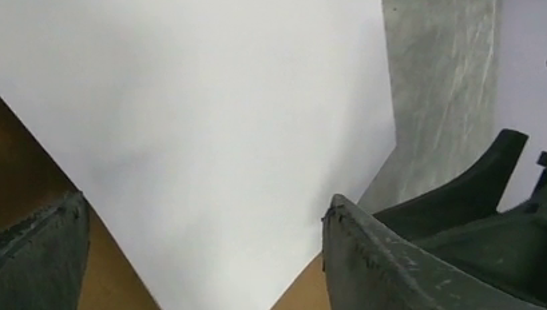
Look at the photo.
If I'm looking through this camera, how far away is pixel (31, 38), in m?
approximately 0.166 m
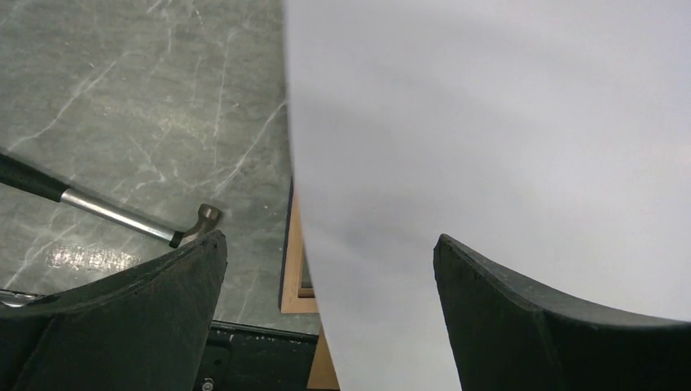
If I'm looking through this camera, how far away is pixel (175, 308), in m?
approximately 0.103 m
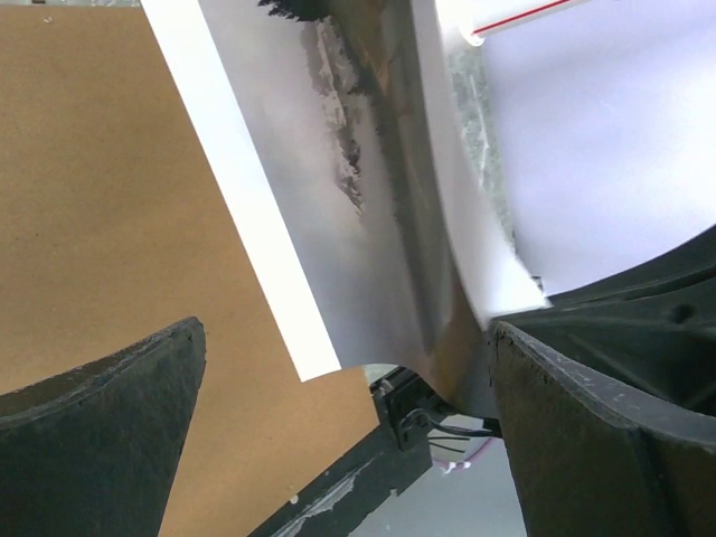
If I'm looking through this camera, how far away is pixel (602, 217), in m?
approximately 0.674 m
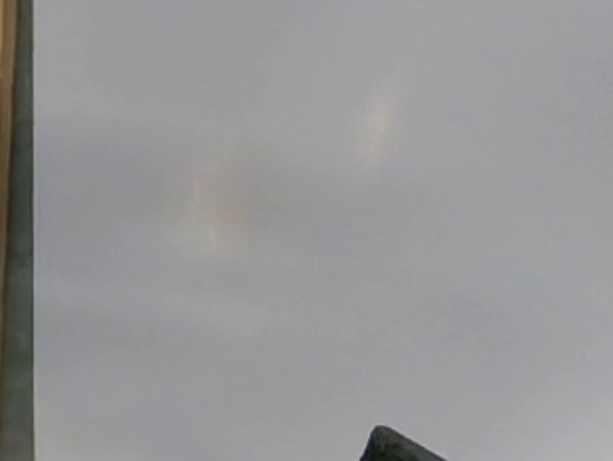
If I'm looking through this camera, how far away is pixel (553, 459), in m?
approximately 0.366 m
